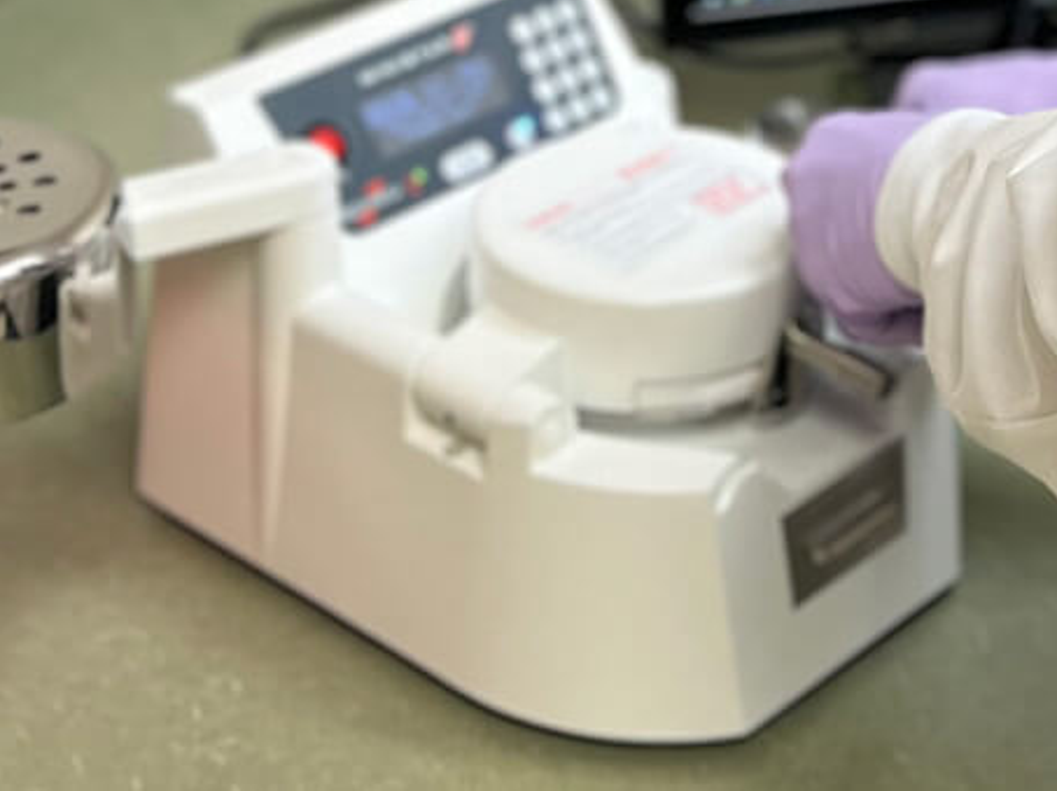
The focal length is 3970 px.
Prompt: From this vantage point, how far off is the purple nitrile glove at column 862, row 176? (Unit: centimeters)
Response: 158.2 centimeters

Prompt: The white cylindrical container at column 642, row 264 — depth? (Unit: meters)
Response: 1.623 meters

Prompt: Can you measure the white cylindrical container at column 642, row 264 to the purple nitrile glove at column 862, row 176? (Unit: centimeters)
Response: 10.5 centimeters

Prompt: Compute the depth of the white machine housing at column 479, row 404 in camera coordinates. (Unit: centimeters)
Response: 156.4 centimeters

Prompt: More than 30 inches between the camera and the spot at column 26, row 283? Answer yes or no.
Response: yes

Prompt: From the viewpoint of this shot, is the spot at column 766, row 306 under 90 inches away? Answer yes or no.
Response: yes

